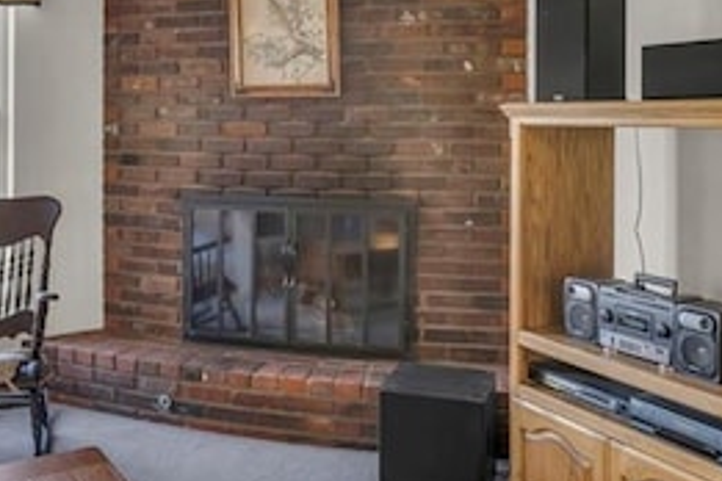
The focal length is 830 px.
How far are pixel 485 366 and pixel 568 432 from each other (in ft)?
2.95

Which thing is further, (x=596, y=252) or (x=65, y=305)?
(x=65, y=305)

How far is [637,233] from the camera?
3196 mm

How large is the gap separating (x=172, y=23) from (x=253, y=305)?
1385mm

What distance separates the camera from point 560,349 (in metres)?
2.85

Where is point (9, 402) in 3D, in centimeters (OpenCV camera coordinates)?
(-134, 60, 316)

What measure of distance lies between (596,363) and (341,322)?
53.2 inches

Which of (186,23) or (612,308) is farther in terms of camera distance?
(186,23)

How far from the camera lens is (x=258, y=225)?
3840 mm

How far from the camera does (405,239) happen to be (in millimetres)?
3672

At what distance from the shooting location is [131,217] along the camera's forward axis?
4.03m

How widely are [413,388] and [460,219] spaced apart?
88cm

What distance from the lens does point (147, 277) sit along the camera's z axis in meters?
4.02

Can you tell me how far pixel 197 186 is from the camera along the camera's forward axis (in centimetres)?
389

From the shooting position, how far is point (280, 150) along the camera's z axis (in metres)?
3.76

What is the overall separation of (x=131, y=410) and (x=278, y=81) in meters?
1.61

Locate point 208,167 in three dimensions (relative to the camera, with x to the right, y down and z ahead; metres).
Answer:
(-0.73, -0.35, 3.86)

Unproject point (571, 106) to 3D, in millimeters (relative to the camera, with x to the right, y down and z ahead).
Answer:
(658, -436, 2664)

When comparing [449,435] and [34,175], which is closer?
[449,435]

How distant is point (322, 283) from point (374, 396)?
1.90 ft

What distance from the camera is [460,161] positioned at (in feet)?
11.8
